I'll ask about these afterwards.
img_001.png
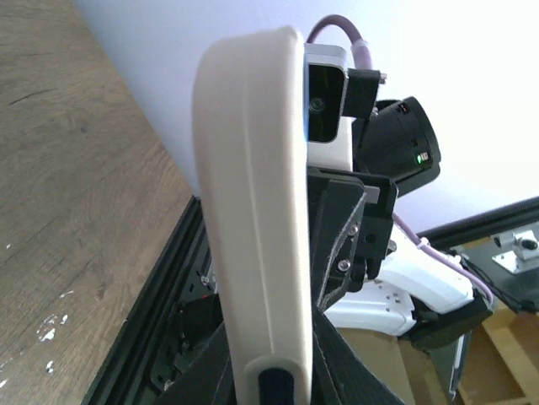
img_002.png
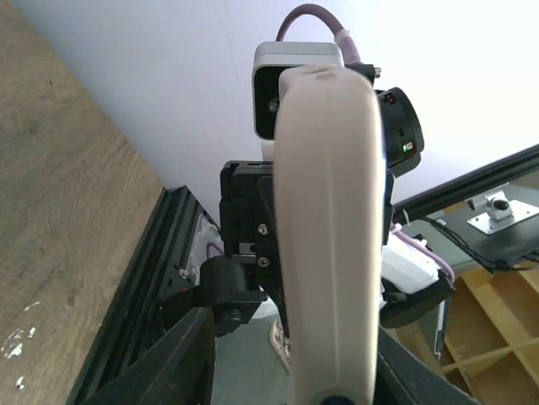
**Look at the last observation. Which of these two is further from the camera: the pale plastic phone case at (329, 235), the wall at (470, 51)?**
wall

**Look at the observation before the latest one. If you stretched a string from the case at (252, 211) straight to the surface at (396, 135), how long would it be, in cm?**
22.0

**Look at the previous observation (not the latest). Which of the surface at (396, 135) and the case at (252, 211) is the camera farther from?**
surface at (396, 135)

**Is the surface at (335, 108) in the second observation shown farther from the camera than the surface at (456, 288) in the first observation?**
No

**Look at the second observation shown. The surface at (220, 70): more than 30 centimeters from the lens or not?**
Yes

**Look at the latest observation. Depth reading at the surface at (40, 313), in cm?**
31.2

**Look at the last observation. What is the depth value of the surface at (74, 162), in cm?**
43.7

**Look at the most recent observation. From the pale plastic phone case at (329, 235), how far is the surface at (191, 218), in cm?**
63.6

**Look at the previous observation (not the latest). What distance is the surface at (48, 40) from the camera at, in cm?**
42.3

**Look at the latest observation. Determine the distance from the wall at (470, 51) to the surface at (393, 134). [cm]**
47.3

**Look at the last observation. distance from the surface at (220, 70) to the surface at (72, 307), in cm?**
43.1

